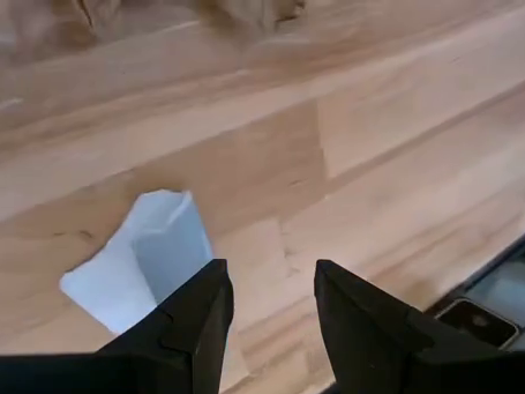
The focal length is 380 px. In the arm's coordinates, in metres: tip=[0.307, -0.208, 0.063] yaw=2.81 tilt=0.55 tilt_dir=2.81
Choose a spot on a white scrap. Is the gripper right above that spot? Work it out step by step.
White scrap: pixel (140, 260)
Where the gripper would land: (191, 215)
Gap right in the picture ≈ -0.022 m
Gap up in the picture ≈ -0.015 m
Picture right, in the arm's axes = (cos(yaw), sin(yaw)) = (cos(2.81), sin(2.81)) = (-0.946, 0.326)
Picture up, in the arm's axes = (-sin(yaw), cos(yaw)) = (-0.326, -0.946)
Move = gap right × picture right + gap up × picture up = -0.022 × (-0.946, 0.326) + (-0.015) × (-0.326, -0.946) = (0.026, 0.007) m
New position = tip + move = (0.307, -0.208) + (0.026, 0.007) = (0.333, -0.201) m
Length of the move = √(0.026² + 0.007²) = 0.027 m
Lined up (within 0.02 m)? 0.027 ≥ 0.02, so no
